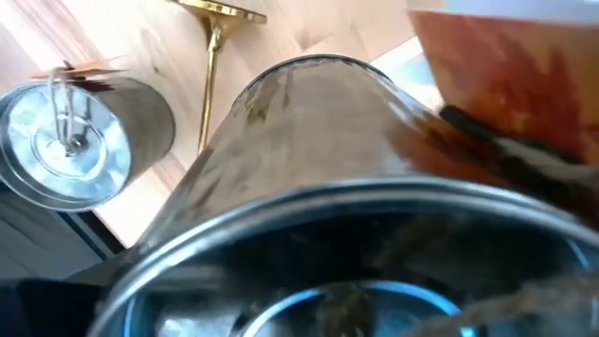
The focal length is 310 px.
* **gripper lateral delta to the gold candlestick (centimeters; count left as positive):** +5.8
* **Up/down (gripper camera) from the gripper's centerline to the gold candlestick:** up
